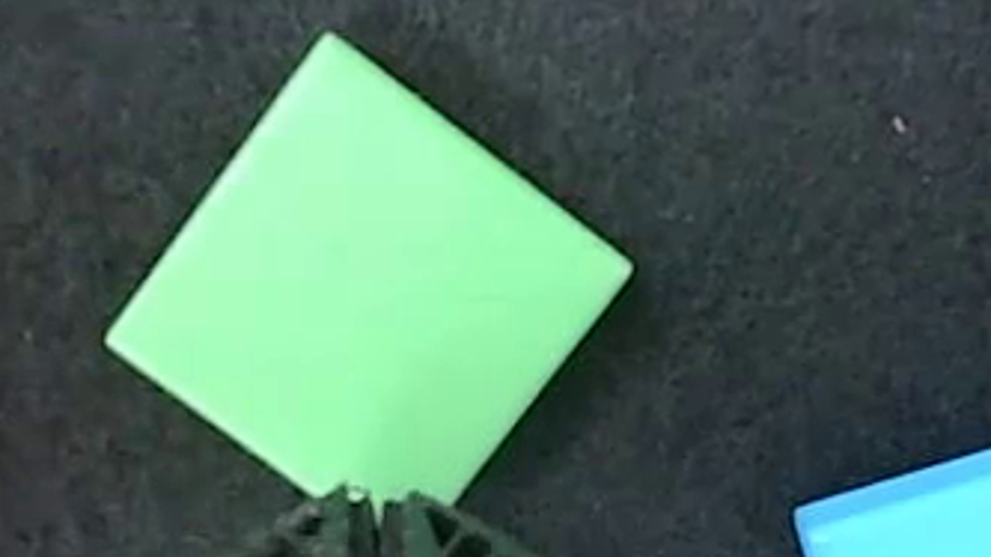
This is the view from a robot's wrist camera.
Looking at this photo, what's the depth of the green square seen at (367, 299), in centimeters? ~12.3 centimeters
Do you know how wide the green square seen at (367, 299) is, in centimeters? ~3.5 centimeters
